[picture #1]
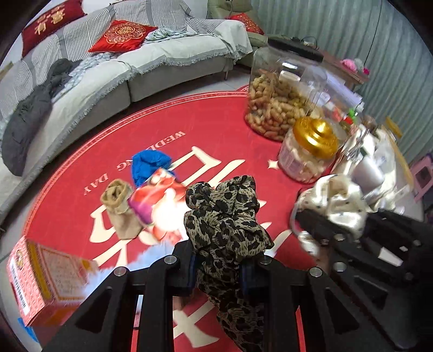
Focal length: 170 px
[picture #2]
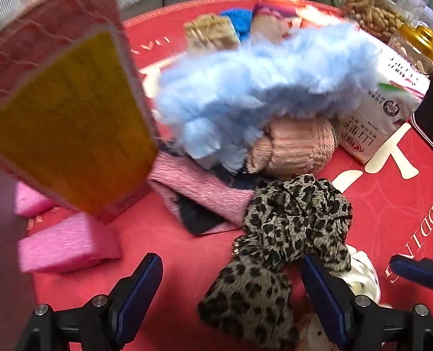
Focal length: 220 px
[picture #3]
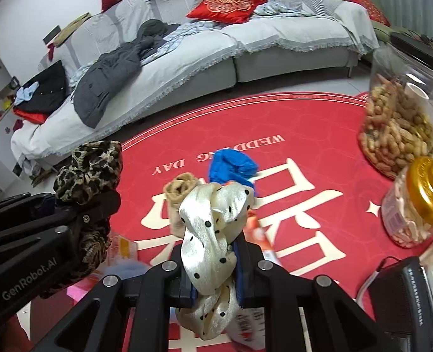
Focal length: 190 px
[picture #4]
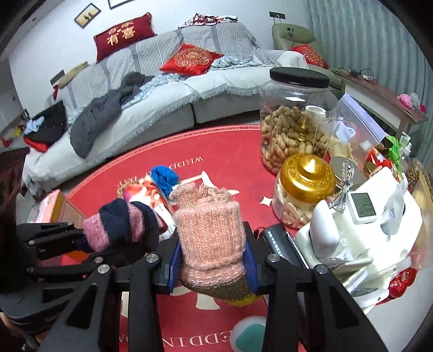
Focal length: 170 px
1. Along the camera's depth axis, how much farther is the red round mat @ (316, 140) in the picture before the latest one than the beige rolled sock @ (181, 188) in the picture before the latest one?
Estimated 62 mm.
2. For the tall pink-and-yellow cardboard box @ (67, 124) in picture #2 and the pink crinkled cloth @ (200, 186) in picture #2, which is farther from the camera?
The pink crinkled cloth is the more distant one.
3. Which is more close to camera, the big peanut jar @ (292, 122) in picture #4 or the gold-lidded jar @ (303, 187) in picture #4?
The gold-lidded jar, it seems.
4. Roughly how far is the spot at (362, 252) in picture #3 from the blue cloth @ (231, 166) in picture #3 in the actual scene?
About 222 mm.
